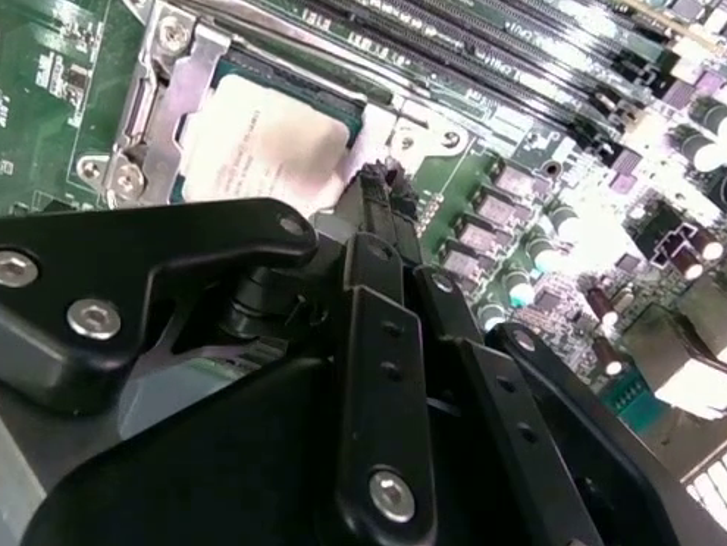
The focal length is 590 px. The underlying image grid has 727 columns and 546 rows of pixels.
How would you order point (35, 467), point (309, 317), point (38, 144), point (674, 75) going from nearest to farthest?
1. point (35, 467)
2. point (309, 317)
3. point (674, 75)
4. point (38, 144)

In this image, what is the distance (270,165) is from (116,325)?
100mm

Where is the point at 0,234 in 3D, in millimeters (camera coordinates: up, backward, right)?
(5, -73, -47)

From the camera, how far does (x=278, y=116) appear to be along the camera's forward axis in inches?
6.14

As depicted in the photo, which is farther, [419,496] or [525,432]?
[525,432]

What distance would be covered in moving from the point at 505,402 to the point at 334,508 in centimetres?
3.7

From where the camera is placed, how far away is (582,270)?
193mm

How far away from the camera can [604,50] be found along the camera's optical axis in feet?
0.499

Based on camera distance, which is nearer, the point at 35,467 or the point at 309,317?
the point at 35,467

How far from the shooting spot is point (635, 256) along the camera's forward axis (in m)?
0.190

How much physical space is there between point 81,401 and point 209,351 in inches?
1.37

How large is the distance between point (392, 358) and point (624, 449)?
0.148 feet

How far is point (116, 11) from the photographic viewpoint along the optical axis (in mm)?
148

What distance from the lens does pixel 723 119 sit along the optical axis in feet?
0.518

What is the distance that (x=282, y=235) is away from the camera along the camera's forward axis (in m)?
0.107

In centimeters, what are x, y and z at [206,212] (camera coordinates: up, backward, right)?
(1.1, -10.1, -2.8)

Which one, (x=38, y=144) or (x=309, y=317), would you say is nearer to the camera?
(x=309, y=317)

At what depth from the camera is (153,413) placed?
0.193 metres

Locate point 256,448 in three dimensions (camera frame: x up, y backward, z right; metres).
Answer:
(-0.021, -0.070, -0.013)

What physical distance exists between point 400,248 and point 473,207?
0.170 ft

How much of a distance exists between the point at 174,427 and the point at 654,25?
0.148 meters

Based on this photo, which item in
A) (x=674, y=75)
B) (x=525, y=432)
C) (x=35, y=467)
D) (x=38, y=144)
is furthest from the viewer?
(x=38, y=144)

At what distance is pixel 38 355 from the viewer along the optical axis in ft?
0.212
